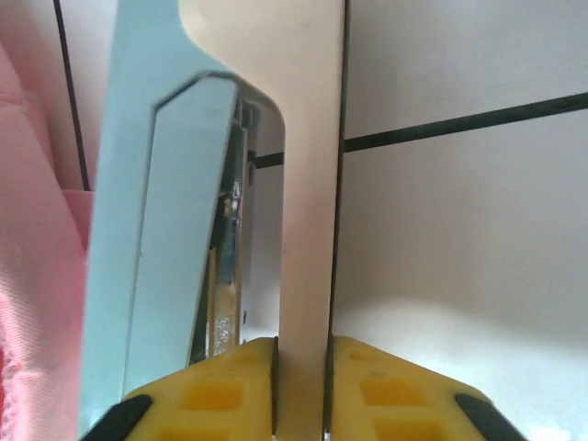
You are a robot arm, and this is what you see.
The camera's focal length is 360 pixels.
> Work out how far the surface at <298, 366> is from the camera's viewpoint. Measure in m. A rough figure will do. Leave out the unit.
0.08
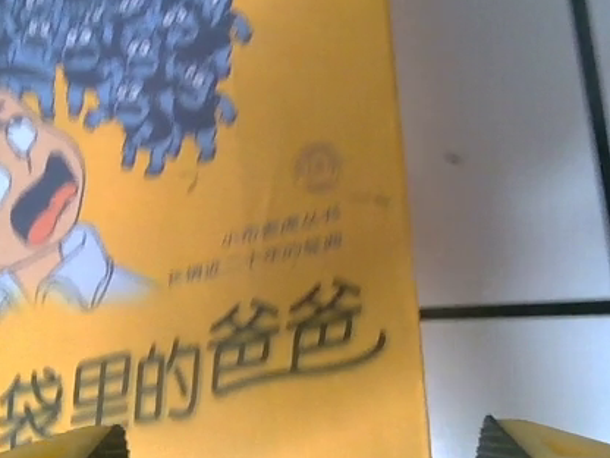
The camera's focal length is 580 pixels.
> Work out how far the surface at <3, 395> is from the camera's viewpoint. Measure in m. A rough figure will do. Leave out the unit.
0.12
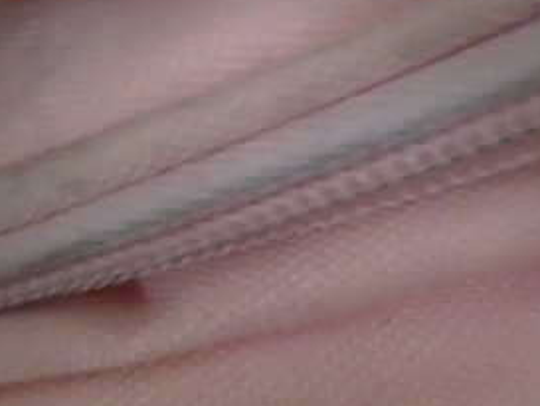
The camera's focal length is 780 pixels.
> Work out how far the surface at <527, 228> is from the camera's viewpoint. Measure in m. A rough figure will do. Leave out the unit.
0.07
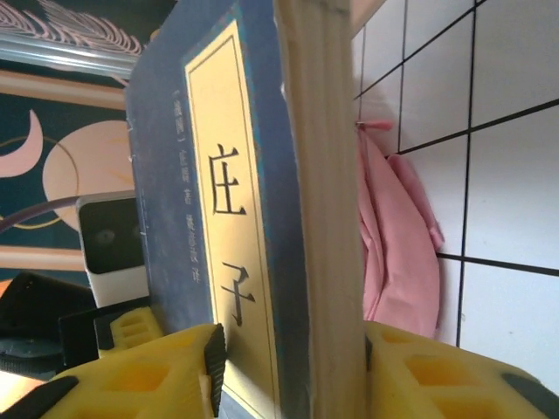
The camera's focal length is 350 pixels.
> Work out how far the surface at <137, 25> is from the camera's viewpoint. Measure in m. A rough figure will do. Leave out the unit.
0.60
